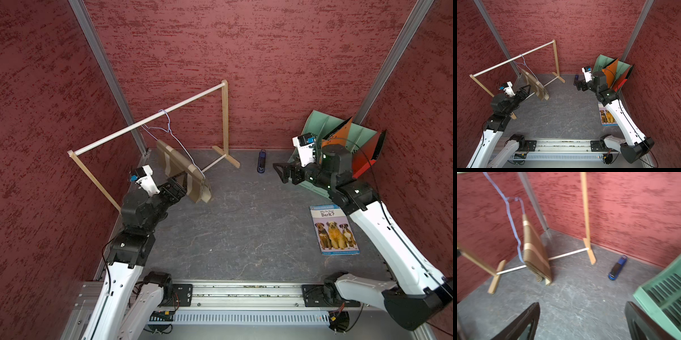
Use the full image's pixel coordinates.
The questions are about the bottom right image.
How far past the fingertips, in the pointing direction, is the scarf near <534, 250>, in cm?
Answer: approx. 31.4 cm
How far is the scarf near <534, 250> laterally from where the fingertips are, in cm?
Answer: left by 20.9 cm
